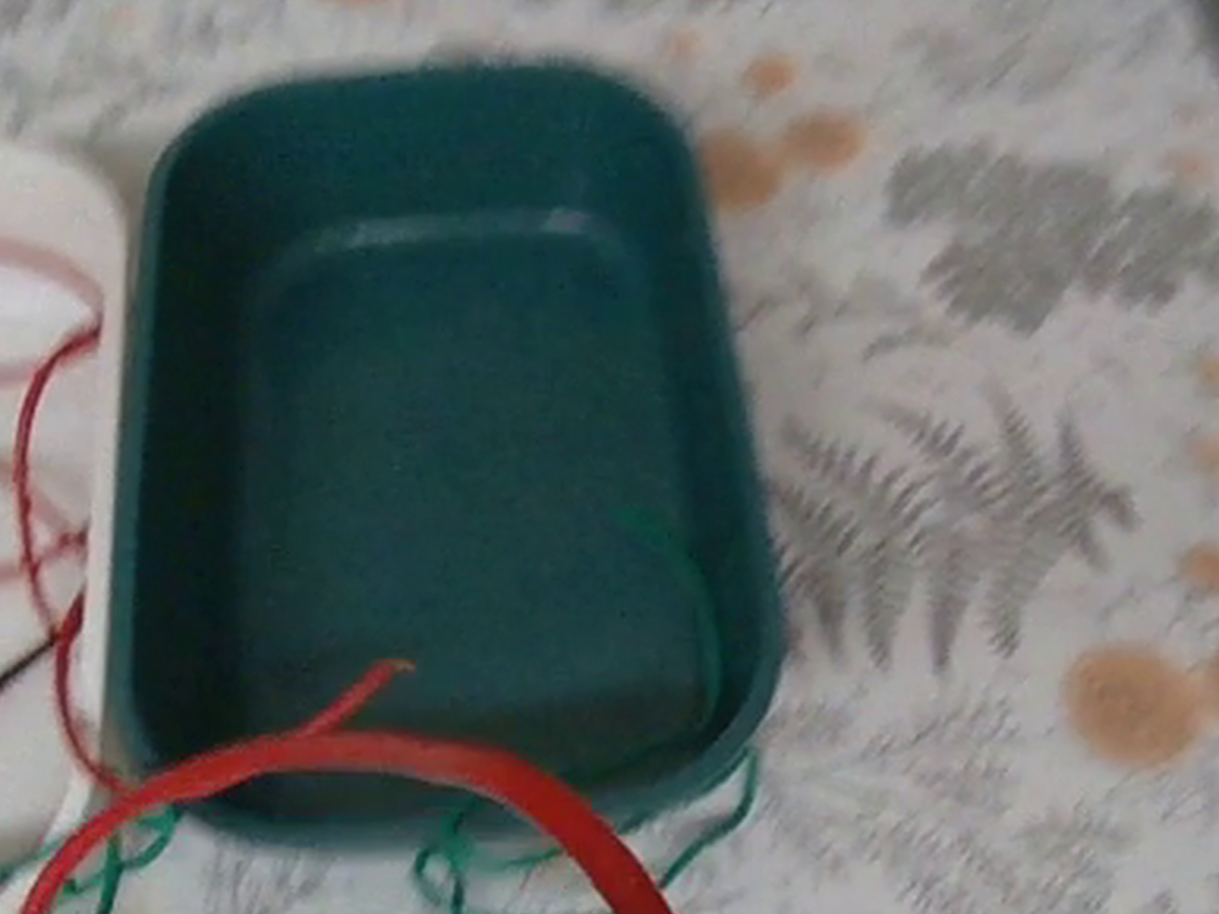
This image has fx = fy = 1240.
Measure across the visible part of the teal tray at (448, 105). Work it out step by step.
Actual span ~ 16.6 cm
Opposite edges: (125, 414), (754, 454)
Span in the image = sqrt((754 - 125)**2 + (454 - 414)**2) = 630 px
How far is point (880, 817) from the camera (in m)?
0.353
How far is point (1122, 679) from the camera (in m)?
0.375
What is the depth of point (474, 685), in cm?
36.2
